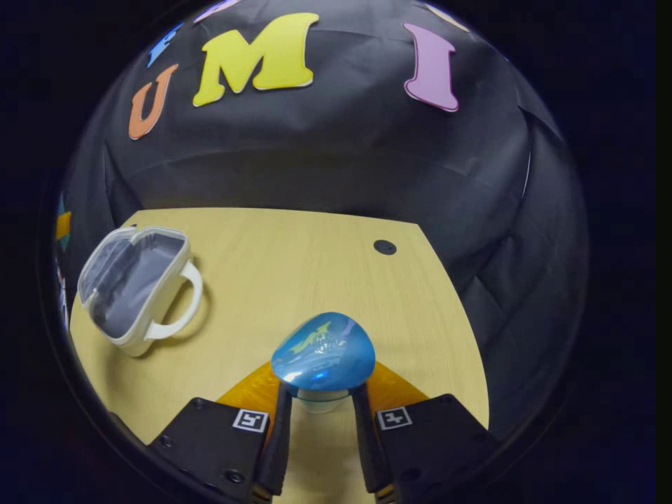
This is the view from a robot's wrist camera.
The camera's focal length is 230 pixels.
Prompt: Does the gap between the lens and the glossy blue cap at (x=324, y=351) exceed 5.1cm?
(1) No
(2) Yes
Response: (2) Yes

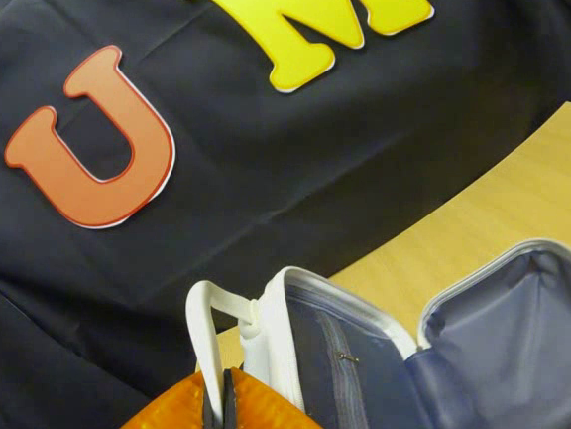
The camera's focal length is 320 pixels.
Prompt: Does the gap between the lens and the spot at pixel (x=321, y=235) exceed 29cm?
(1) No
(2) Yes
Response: (2) Yes

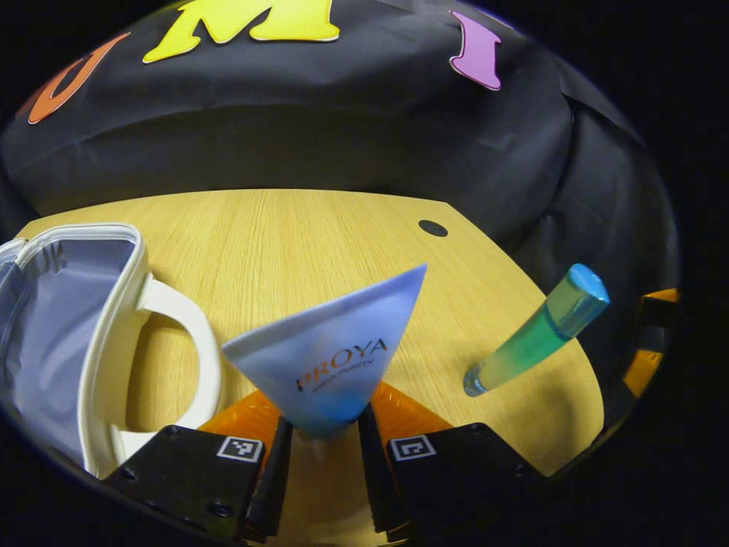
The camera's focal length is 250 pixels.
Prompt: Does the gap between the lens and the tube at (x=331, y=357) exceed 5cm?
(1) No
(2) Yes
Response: (2) Yes

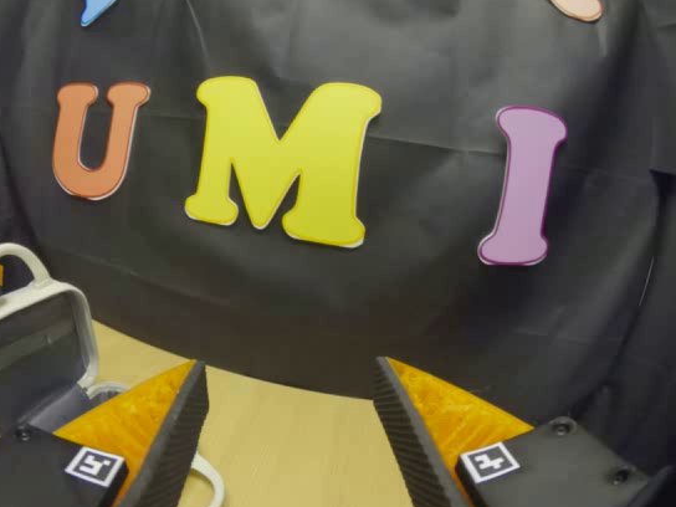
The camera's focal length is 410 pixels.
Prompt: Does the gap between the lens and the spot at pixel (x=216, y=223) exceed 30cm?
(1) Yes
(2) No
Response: (1) Yes

